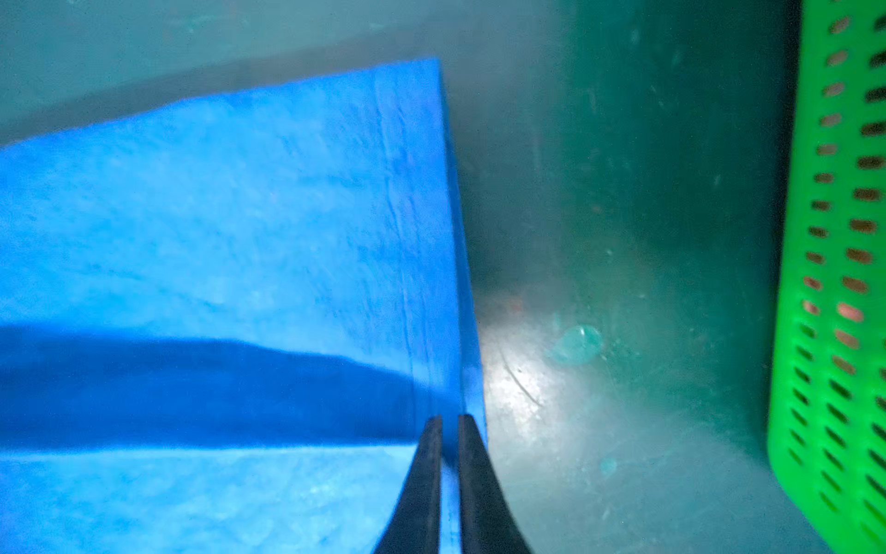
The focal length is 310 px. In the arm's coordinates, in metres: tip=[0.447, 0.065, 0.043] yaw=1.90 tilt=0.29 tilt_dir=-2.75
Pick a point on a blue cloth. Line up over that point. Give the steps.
Blue cloth: at (238, 328)
Spot straight below the gripper: (441, 392)
Offset right in the picture ≈ -0.072 m
Offset up in the picture ≈ 0.026 m
Picture right, in the arm's axes = (cos(yaw), sin(yaw)) = (cos(1.90), sin(1.90)) = (-0.323, 0.946)
Picture up, in the arm's axes = (-sin(yaw), cos(yaw)) = (-0.946, -0.323)
Move = offset right · picture right + offset up · picture up = -0.072 · (-0.323, 0.946) + 0.026 · (-0.946, -0.323) = (-0.001, -0.077) m
Goal = tip + move = (0.447, 0.065) + (-0.001, -0.077) = (0.446, -0.012) m
Length of the move = √((-0.001)² + (-0.077)²) = 0.077 m
Lined up to begin with (within 0.02 m)? 0.077 ≥ 0.02, so no
